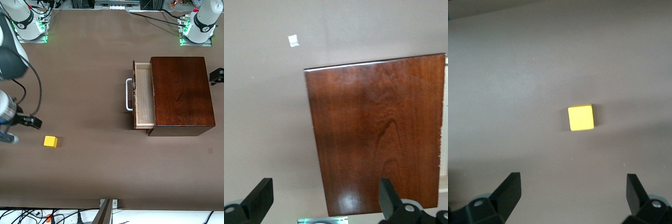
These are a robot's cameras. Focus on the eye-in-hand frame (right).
Q1. How deep is the block at (580, 117) relative to the fingertips, in the gripper's pointing direction in centimetres?
A1. ~21.5 centimeters

